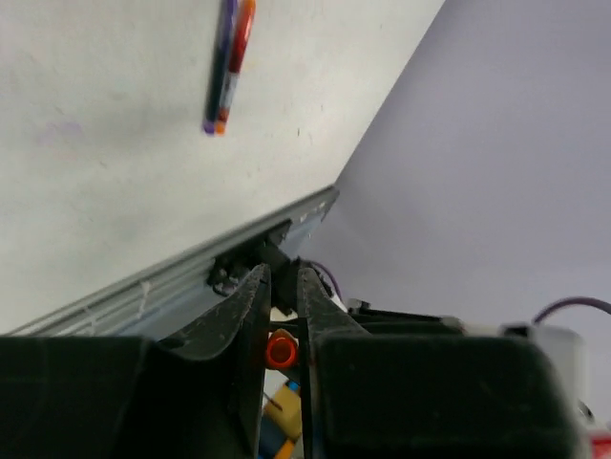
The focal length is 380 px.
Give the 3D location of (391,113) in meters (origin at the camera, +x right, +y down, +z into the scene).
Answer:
(0.183, -0.234, 0.731)

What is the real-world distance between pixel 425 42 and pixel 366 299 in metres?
0.566

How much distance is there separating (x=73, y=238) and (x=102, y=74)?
135mm

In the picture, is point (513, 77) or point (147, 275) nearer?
point (147, 275)

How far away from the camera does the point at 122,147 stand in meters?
0.268

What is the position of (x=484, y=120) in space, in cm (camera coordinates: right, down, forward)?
(32.7, -19.7, 65.4)

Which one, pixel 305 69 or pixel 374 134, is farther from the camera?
pixel 374 134

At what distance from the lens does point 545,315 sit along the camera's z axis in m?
0.707

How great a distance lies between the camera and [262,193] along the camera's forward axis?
525mm

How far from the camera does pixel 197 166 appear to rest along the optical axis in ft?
1.177

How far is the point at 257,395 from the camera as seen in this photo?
0.342 feet

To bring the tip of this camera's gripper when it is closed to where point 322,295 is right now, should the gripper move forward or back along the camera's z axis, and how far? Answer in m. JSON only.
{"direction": "back", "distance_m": 0.039}

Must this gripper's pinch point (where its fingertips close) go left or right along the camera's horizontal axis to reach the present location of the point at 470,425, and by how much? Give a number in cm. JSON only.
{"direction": "right", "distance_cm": 1.9}

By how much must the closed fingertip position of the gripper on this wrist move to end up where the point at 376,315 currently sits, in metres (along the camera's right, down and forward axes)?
(0.062, 0.042, 0.121)

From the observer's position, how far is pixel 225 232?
0.515 m

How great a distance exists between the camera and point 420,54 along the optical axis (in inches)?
26.27

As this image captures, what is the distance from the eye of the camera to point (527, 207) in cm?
66.7

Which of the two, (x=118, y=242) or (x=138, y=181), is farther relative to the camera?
(x=118, y=242)

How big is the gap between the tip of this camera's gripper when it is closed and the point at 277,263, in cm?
46.7

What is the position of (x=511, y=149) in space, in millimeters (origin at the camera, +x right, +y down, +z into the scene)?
(372, -146, 648)

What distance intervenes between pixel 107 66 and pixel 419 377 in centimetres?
24.8

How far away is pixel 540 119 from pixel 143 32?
631mm

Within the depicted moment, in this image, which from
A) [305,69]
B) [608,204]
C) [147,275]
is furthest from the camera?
[608,204]

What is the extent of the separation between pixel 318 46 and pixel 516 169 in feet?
1.514

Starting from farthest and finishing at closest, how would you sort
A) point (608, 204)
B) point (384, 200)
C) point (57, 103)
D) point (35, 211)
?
1. point (384, 200)
2. point (608, 204)
3. point (35, 211)
4. point (57, 103)

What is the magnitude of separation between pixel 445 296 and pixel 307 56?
0.617 m

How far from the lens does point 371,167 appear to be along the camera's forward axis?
31.27 inches
